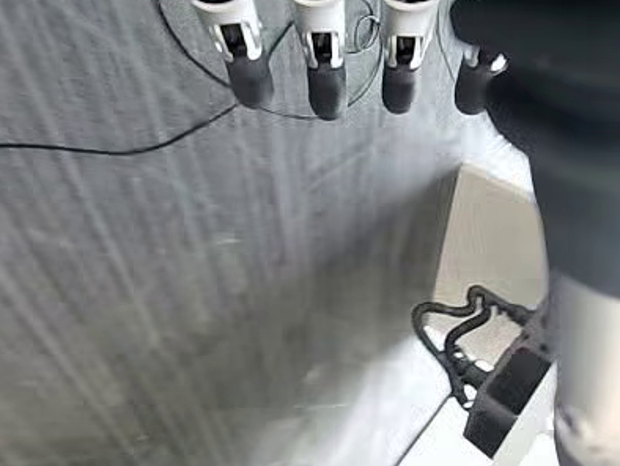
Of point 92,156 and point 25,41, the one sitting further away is point 92,156.
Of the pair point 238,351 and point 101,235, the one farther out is point 238,351.
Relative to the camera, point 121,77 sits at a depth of 815 mm.
